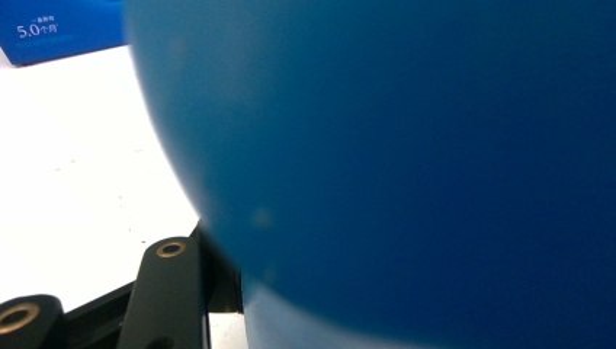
Give me the depth of the spot at column 37, row 102.
0.276 metres
Which is the closer of the two, the spot at column 146, row 240 or the spot at column 53, row 54?
the spot at column 146, row 240
Is it the spot at column 26, row 47 or the spot at column 82, row 224 that's closer to the camera?
the spot at column 82, row 224
How far from the camera would you say the spot at column 19, row 86 is?
0.293 metres
Give me the depth of the spot at column 54, row 156.
0.227 metres
how far away is the spot at column 26, row 47 from the spot at column 146, row 240
0.281 metres
